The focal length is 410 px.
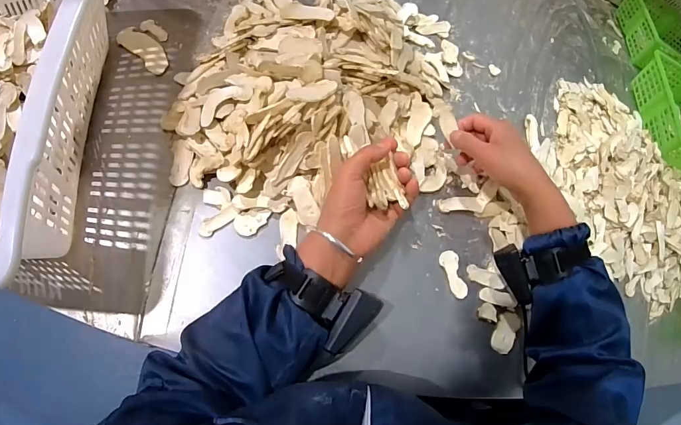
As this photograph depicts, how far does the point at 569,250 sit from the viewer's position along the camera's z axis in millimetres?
380

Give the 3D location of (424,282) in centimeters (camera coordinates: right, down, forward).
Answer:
(9.7, 8.3, 46.6)

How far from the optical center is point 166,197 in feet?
1.473

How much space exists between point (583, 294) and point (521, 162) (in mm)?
160

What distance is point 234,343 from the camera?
34.4 cm

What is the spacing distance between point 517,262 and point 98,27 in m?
0.582

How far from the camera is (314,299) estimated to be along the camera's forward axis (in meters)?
0.374

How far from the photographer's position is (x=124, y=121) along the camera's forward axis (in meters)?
0.461

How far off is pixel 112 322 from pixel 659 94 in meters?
0.963

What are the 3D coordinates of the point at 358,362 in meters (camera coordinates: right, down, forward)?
(0.019, 0.170, 0.437)

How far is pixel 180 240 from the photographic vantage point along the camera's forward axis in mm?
436

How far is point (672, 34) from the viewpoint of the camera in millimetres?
758

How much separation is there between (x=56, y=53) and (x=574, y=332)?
1.798 ft

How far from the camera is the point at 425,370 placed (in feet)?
1.434

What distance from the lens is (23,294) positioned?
381 millimetres

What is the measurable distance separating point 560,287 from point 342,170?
0.255 m

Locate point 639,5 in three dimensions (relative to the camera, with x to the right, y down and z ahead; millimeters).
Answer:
(691, -465, 656)

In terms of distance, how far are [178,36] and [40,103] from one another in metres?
0.308
